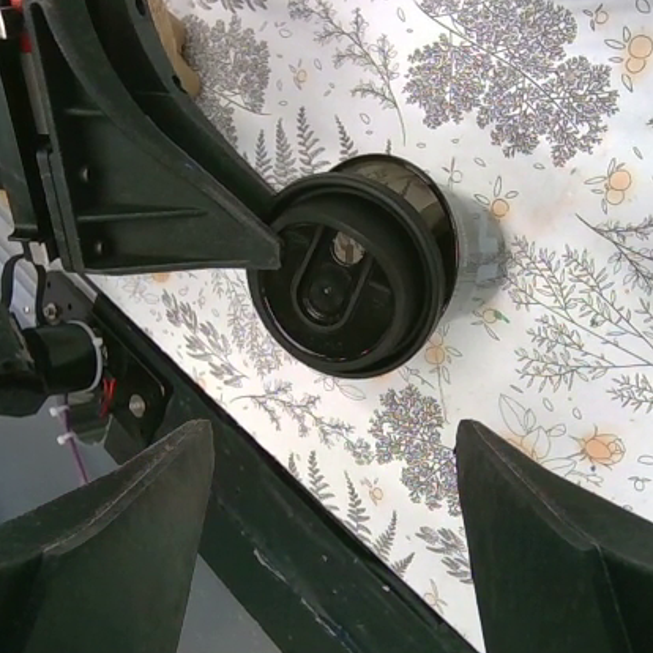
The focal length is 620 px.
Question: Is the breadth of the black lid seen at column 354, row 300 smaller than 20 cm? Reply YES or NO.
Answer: YES.

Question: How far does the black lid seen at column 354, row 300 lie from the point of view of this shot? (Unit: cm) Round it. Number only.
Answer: 25

